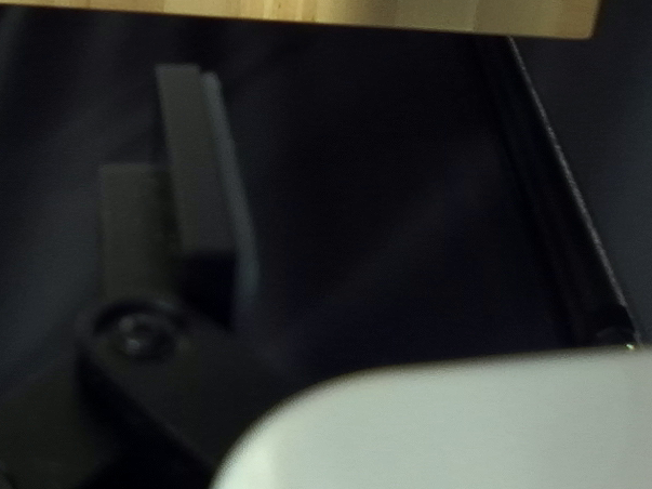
Measured point to point, the surface at (504, 1) and the surface at (346, 475) are 48 centimetres apart.
The depth of the surface at (150, 291) is 11 centimetres.
From the surface at (333, 235) to the surface at (641, 119) it is 19 centimetres.
Seen from the camera, the surface at (102, 76) lies at a depth of 94 centimetres.
Measured point to point, the surface at (43, 32) and the surface at (102, 76) are 9 centimetres apart.
From the lens, the surface at (43, 32) is about 99 centimetres away.
